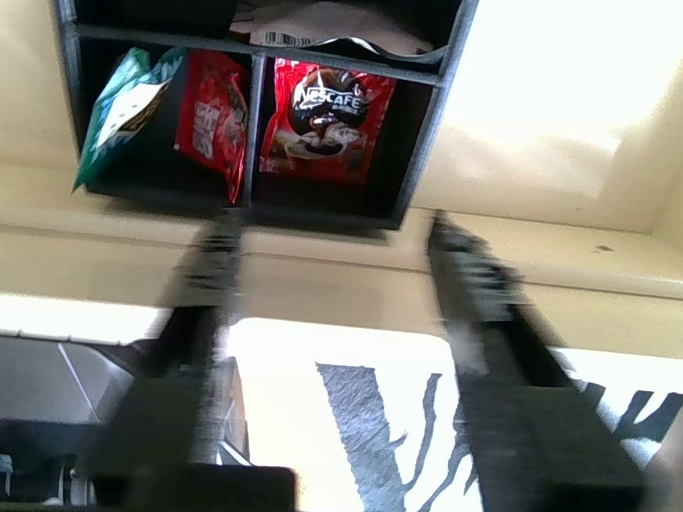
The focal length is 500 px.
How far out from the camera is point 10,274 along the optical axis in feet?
0.721

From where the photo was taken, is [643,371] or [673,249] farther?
[673,249]

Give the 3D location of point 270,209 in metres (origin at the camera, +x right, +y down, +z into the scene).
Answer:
(-0.038, -0.025, 0.262)

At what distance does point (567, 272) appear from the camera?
0.967ft

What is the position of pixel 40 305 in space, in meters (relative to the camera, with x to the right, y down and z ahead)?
(-0.134, 0.022, 0.209)

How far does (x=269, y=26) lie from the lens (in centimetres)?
22.1

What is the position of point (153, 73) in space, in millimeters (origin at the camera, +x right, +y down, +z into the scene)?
(-87, -85, 222)

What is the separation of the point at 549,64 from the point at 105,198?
0.267 metres

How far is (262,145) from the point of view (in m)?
0.277

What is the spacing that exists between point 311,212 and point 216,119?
7.4cm

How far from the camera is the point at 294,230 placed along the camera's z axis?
27.8 centimetres

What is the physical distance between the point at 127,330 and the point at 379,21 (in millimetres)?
183

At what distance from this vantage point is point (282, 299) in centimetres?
23.8

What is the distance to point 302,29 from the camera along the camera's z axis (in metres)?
0.221

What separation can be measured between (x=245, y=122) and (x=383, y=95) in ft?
0.258

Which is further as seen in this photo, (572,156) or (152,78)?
(572,156)

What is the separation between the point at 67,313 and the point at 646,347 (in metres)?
0.265

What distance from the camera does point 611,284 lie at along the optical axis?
299 mm

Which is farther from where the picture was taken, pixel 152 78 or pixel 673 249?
pixel 673 249

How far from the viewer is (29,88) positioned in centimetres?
27.5

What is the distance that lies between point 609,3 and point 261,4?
0.620 feet
